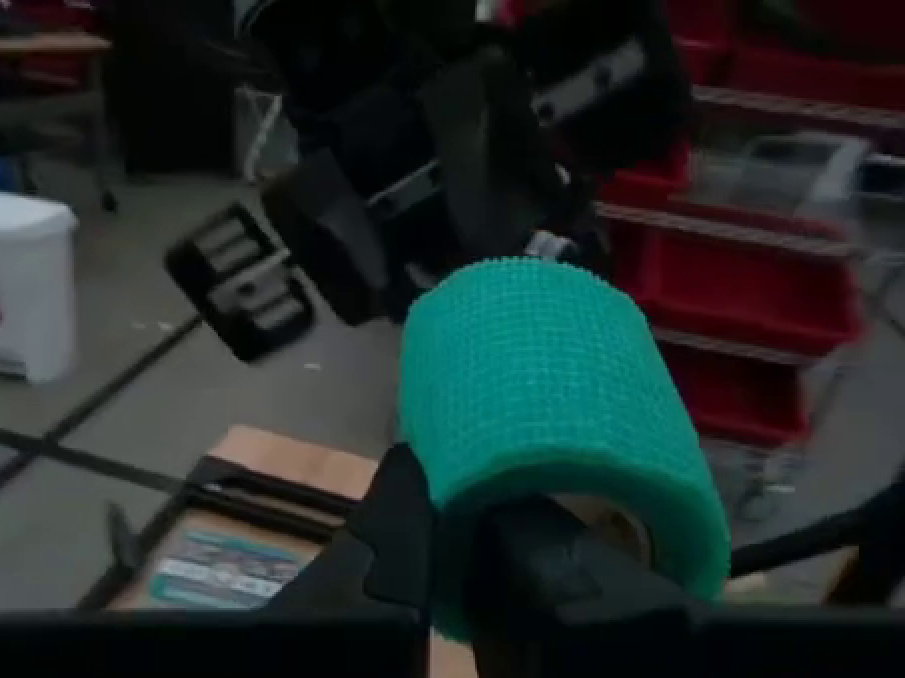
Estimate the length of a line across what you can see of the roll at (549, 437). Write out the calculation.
Real size ~ 4.1 cm
Edges: (421, 460), (685, 414)
Apparent size = sqrt((685 - 421)**2 + (460 - 414)**2) = 268 px
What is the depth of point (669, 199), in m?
1.859
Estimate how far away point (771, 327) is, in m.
1.795
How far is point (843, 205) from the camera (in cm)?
194.8
